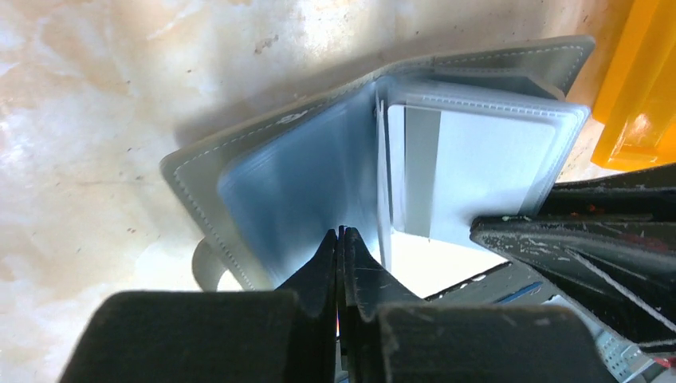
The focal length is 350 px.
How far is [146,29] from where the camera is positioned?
9.4cm

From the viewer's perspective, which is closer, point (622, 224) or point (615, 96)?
point (622, 224)

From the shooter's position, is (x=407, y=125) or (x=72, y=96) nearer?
(x=72, y=96)

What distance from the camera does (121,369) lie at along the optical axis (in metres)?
0.029

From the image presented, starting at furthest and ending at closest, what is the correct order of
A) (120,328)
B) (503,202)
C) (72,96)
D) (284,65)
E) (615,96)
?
(615,96) → (503,202) → (284,65) → (72,96) → (120,328)

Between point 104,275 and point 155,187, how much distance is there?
44 millimetres

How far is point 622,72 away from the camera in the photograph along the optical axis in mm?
189

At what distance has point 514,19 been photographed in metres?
0.150

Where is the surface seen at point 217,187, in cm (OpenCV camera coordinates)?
(-3.9, -0.1, 10.7)

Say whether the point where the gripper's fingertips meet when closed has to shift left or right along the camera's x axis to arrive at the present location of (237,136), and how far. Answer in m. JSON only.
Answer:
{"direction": "left", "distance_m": 0.032}

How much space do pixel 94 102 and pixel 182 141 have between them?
0.027 metres

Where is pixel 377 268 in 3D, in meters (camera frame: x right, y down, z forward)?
(0.010, 0.023, 0.101)

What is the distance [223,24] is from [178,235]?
82 millimetres

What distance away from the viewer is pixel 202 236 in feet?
0.468

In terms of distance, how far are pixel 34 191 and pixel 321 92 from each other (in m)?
0.097

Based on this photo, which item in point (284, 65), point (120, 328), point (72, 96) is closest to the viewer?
point (120, 328)

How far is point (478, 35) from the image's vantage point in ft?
0.479

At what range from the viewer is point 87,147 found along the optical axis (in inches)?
4.10

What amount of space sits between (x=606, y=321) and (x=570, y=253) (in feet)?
0.122

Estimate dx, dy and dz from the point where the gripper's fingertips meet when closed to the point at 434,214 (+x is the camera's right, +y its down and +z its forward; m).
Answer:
(0.042, -0.009, 0.009)

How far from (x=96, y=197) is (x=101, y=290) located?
4.6cm

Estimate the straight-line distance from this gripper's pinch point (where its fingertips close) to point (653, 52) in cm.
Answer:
16.4

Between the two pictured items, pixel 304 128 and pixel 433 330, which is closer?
pixel 433 330

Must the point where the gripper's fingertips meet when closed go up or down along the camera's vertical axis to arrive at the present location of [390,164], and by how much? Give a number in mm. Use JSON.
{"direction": "up", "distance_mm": 30}

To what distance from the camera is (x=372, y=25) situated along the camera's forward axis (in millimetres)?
123

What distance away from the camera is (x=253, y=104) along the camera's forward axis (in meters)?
0.120

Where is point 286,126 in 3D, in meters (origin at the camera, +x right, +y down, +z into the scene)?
(-0.018, -0.021, 0.109)
